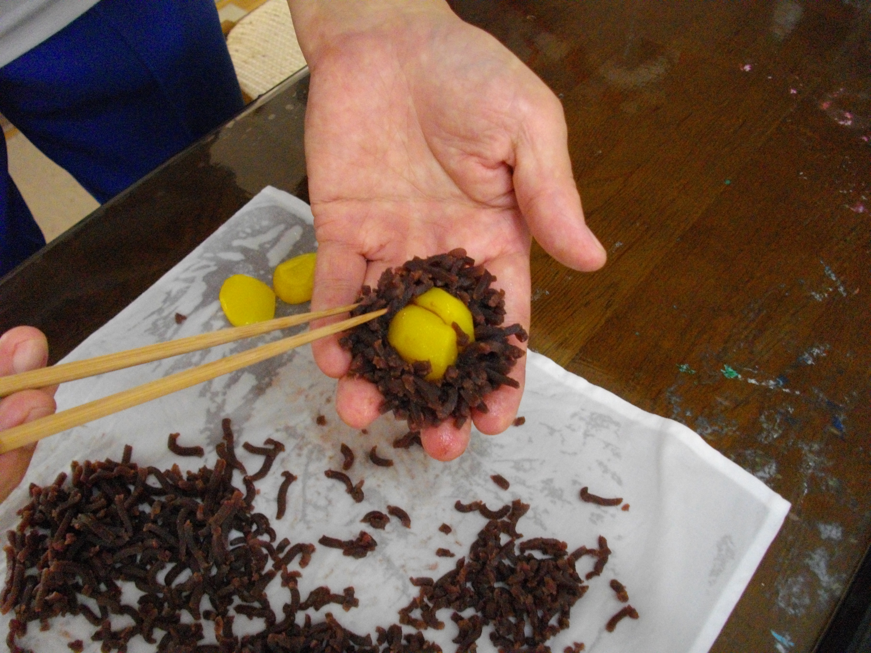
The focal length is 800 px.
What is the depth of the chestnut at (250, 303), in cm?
39.9
